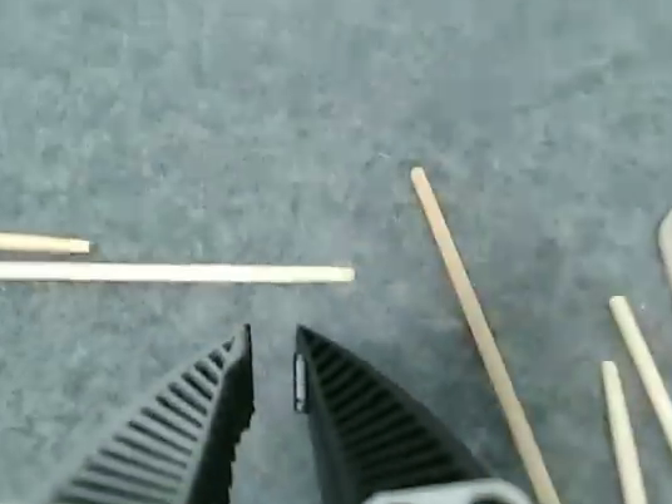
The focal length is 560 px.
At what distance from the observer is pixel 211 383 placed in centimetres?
10.6

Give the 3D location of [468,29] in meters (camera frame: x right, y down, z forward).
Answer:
(0.058, -0.098, 0.252)

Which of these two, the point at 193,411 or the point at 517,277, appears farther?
the point at 517,277

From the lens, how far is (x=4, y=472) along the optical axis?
17.5 centimetres

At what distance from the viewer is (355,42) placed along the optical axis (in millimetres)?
244

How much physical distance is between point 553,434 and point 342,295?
8.3cm

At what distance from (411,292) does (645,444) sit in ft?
0.291

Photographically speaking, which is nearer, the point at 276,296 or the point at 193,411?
the point at 193,411

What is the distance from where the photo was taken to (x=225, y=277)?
8.06 inches

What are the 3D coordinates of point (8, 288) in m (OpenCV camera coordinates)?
(-0.117, 0.013, 0.198)

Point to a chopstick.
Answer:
(128, 271)

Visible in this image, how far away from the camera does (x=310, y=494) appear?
0.178 metres

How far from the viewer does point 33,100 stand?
0.751ft

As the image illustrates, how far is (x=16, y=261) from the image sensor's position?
203 mm

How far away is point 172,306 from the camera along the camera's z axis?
0.655ft

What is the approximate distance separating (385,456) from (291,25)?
0.205 metres

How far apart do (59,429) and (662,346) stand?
20.5 cm

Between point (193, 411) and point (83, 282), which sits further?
point (83, 282)
